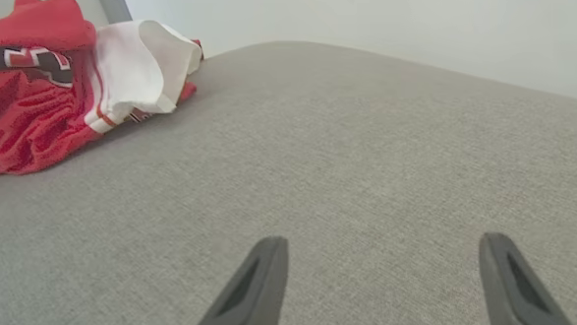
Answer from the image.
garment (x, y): <8, 101>
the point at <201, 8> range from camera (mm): 1002
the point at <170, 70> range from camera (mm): 406
